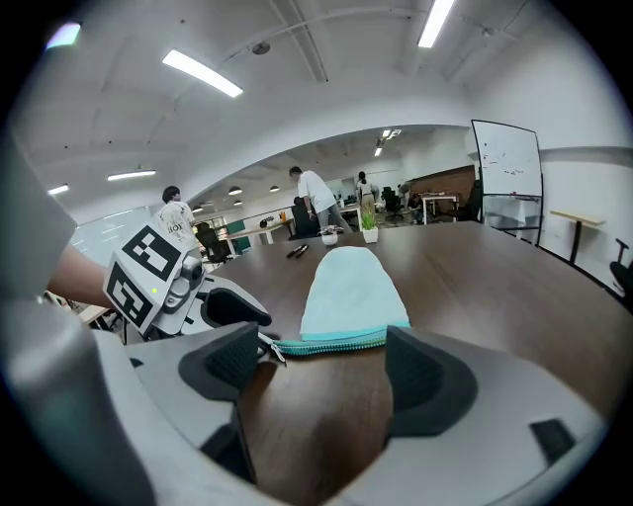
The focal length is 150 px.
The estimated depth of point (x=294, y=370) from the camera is 15 cm.
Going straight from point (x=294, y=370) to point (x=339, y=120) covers 326 cm.
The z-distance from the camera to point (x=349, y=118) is 210 cm.
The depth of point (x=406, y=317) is 17 cm.
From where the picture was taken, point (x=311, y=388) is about 12 cm away.
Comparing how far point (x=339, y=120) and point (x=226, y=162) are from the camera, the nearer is point (x=339, y=120).
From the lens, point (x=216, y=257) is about 262 cm away.
